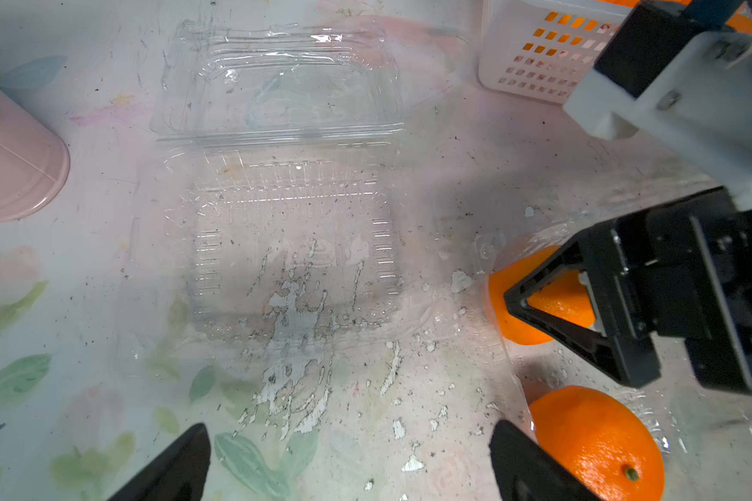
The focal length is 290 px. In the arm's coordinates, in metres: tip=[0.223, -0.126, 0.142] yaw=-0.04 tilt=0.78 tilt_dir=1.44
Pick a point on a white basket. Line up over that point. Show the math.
White basket: at (546, 31)
Going straight down, the gripper lands at: (334, 387)
Offset right in the picture ≈ 0.170 m
Offset up in the picture ≈ 0.264 m
Picture right, in the arm's axes = (cos(yaw), sin(yaw)) = (cos(-0.04), sin(-0.04)) = (0.999, -0.040)
Picture up, in the arm's axes = (-sin(yaw), cos(yaw)) = (0.040, 0.999)
Move = offset right · picture right + offset up · picture up = 0.170 · (0.999, -0.040) + 0.264 · (0.040, 0.999) = (0.180, 0.257) m
Goal = tip + move = (0.223, -0.126) + (0.180, 0.257) = (0.403, 0.131) m
Distance to move = √(0.180² + 0.257²) = 0.314 m
Lined up already (within 0.02 m)? 0.314 ≥ 0.02, so no
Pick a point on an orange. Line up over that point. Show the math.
Orange: at (592, 434)
Going straight down, the gripper lands at: (334, 387)
Offset right in the picture ≈ 0.158 m
Offset up in the picture ≈ -0.022 m
Picture right, in the arm's axes = (cos(yaw), sin(yaw)) = (cos(-0.04), sin(-0.04)) = (0.999, -0.040)
Picture up, in the arm's axes = (-sin(yaw), cos(yaw)) = (0.040, 0.999)
Move = offset right · picture right + offset up · picture up = 0.158 · (0.999, -0.040) + (-0.022) · (0.040, 0.999) = (0.157, -0.028) m
Goal = tip + move = (0.223, -0.126) + (0.157, -0.028) = (0.380, -0.154) m
Distance to move = √(0.157² + (-0.028)²) = 0.159 m
Lined up already (within 0.02 m)? 0.159 ≥ 0.02, so no
